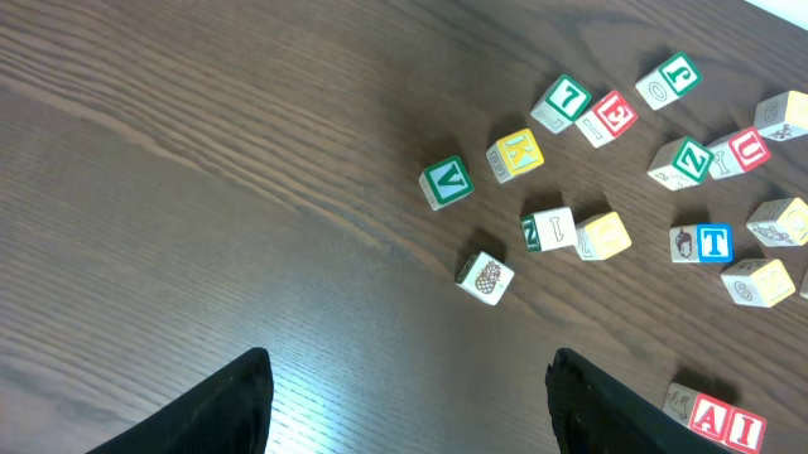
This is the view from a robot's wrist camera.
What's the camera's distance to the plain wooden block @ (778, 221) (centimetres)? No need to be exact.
33

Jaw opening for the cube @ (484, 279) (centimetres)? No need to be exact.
3

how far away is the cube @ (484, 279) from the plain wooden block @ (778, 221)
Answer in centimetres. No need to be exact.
25

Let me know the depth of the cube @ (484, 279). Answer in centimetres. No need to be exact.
30

